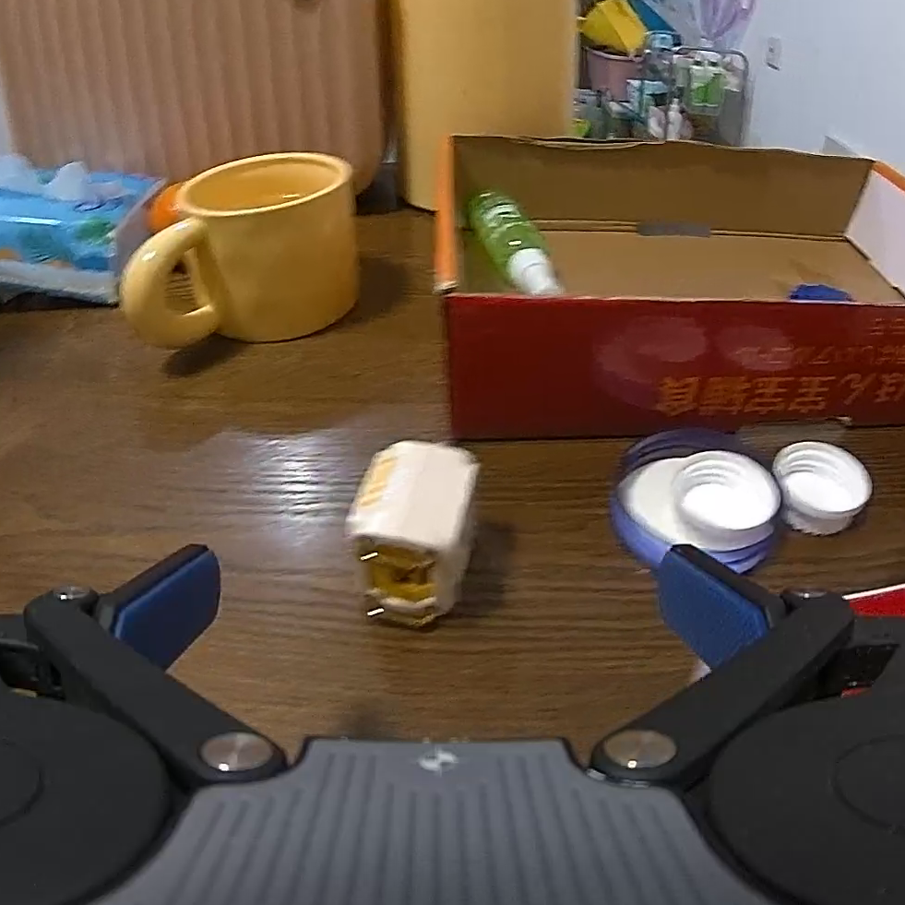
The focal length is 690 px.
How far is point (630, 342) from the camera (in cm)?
25.9
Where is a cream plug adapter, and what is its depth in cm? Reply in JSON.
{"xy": [412, 523], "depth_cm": 20.4}
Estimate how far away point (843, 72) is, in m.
1.248
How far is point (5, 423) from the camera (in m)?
0.309
